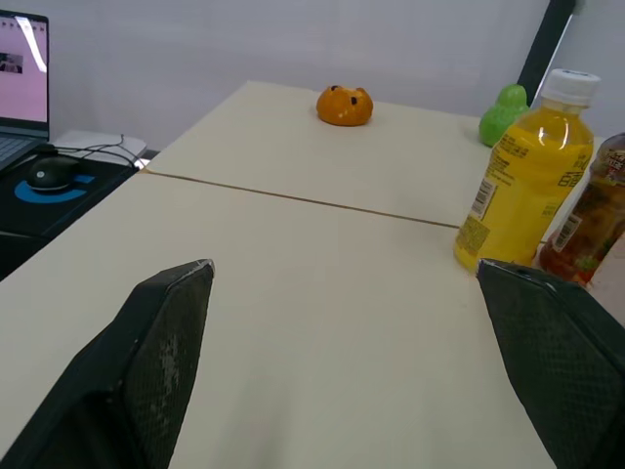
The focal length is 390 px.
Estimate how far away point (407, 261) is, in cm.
31.3
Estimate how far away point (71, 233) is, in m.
0.295
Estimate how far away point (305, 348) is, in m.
0.229
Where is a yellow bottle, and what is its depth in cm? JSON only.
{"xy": [518, 176], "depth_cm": 25.8}
